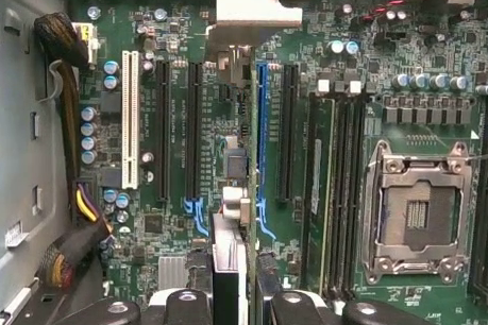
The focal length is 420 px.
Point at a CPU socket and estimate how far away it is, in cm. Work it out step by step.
Pixel: (419, 208)
Edge pixels: (413, 273), (419, 157)
Size in the image = √((419 − 413)² + (273 − 157)²) = 116 px
Physical size ≈ 8.2 cm
Depth = focal length × physical size / size in the image = 420 × 8.2 / 116 = 29.7 cm
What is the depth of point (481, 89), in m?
0.28
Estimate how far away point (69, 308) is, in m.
0.19
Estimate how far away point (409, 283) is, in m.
0.30
